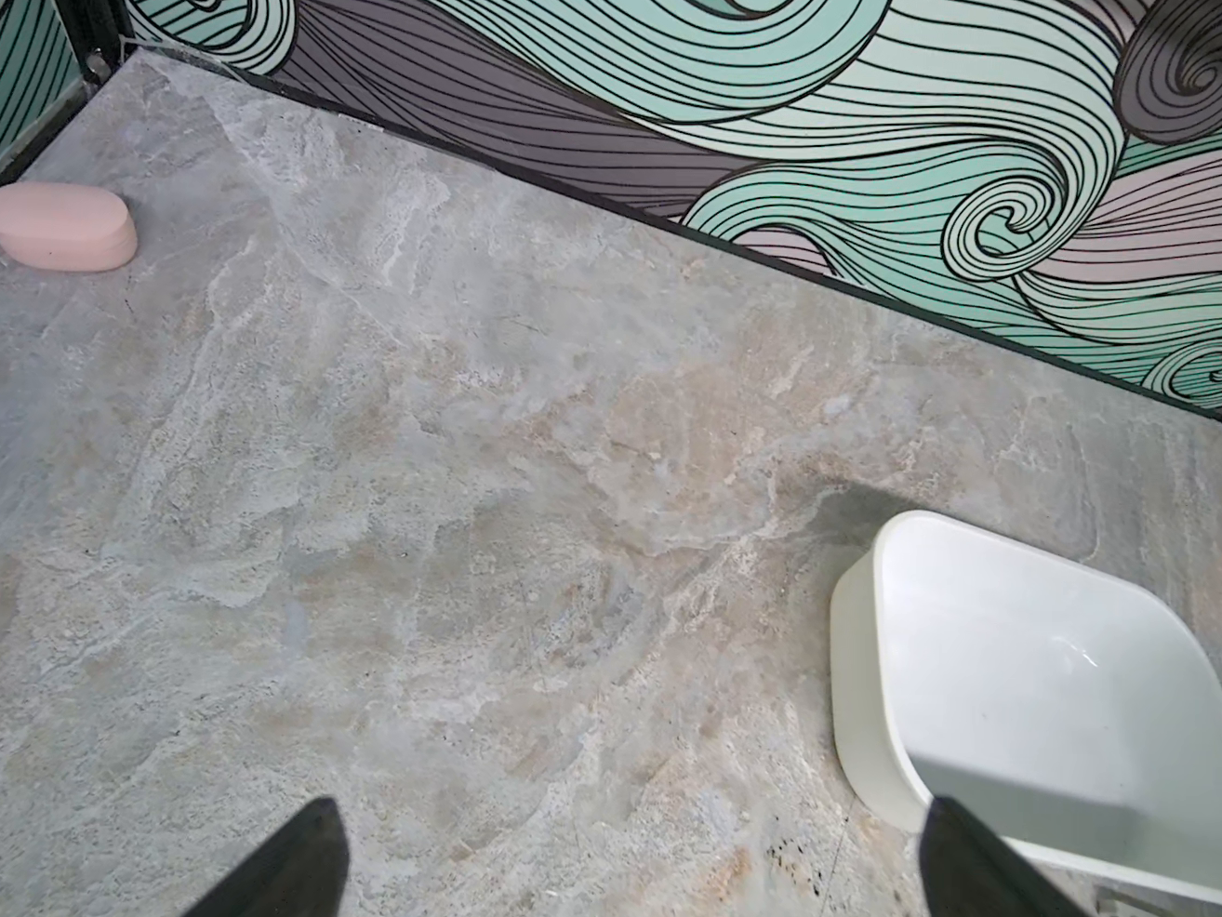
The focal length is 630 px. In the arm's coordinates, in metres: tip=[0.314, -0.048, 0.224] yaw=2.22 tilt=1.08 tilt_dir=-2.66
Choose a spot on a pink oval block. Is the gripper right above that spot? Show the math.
Pink oval block: at (58, 223)
Spot straight below the gripper: (477, 873)
Error right in the image ≈ -0.256 m
Error up in the image ≈ 0.266 m
Image right, in the arm's axes = (cos(yaw), sin(yaw)) = (cos(2.22), sin(2.22)) = (-0.605, 0.797)
Image up, in the arm's axes = (-sin(yaw), cos(yaw)) = (-0.797, -0.605)
Move = error right × image right + error up × image up = -0.256 × (-0.605, 0.797) + 0.266 × (-0.797, -0.605) = (-0.057, -0.365) m
New position = tip + move = (0.314, -0.048) + (-0.057, -0.365) = (0.257, -0.413) m
Length of the move = √((-0.057)² + (-0.365)²) = 0.369 m
Lined up (within 0.02 m)? 0.369 ≥ 0.02, so no
